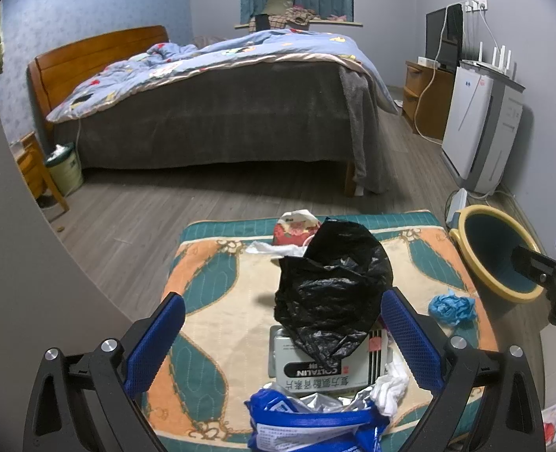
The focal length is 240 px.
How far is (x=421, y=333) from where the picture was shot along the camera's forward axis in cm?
7.0

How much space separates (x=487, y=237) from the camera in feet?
1.40

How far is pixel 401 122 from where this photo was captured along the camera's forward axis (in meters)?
1.55

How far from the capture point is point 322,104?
68.2 centimetres

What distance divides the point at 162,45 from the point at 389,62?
8.391 ft

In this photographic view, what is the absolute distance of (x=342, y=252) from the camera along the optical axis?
256 mm

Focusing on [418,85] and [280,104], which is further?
[418,85]

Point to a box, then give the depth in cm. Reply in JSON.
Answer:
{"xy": [315, 366], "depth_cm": 23.1}

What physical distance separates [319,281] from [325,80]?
0.65 metres

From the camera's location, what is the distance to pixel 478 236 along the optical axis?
434 mm

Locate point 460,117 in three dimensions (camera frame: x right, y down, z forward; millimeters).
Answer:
(898, -537, 855)

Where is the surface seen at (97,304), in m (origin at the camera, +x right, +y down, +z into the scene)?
(-0.232, 0.101, 0.235)

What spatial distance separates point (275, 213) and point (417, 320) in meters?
0.76

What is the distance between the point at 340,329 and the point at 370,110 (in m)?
0.65

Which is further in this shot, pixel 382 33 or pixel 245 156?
pixel 382 33

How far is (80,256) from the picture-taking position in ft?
2.37

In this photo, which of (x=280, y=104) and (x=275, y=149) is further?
(x=275, y=149)

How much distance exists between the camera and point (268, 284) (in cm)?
36.0
